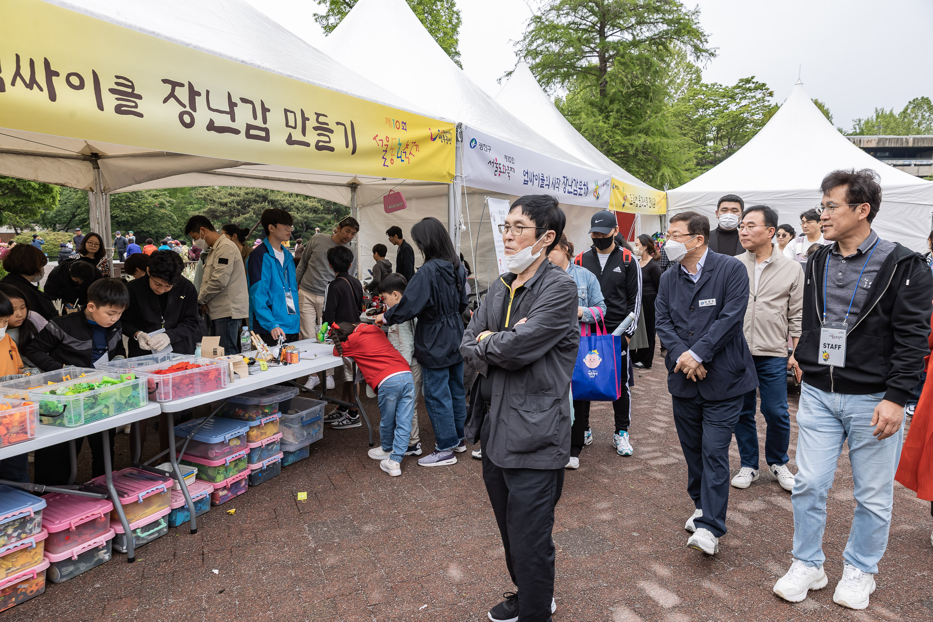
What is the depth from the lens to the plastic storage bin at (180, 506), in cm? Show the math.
Edge pixels: (173, 487), (172, 527)
Actual span across the view ≈ 23.5 cm
Span in the image = sqrt((173 - 172)^2 + (527 - 487)^2) = 40 px
Focal length ≈ 530 px
Depth = focal length * actual span / span in the image = 530 * 23.5 / 40 = 311.4 cm
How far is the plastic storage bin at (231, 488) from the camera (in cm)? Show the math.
Edge pixels: (211, 498), (247, 480)
Actual span across the view ≈ 25.9 cm
Span in the image = sqrt((247 - 211)^2 + (498 - 480)^2) = 40 px
Depth = focal length * actual span / span in the image = 530 * 25.9 / 40 = 343.2 cm
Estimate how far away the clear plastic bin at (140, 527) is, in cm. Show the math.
Edge pixels: (111, 527), (170, 511)
Actual span across the view ≈ 33.4 cm
Span in the image = sqrt((170 - 111)^2 + (527 - 511)^2) = 61 px
Depth = focal length * actual span / span in the image = 530 * 33.4 / 61 = 290.2 cm
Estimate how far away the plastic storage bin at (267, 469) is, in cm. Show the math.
Edge pixels: (249, 484), (283, 452)
Actual span across the view ≈ 32.6 cm
Span in the image = sqrt((283 - 249)^2 + (484 - 452)^2) = 47 px
Depth = focal length * actual span / span in the image = 530 * 32.6 / 47 = 367.6 cm
